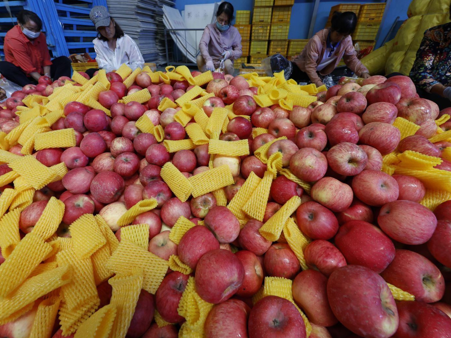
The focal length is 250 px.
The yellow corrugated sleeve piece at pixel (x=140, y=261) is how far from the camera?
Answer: 12.9 in
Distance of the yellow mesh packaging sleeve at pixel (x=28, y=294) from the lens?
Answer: 11.4 in
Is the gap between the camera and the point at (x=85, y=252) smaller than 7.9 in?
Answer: Nope
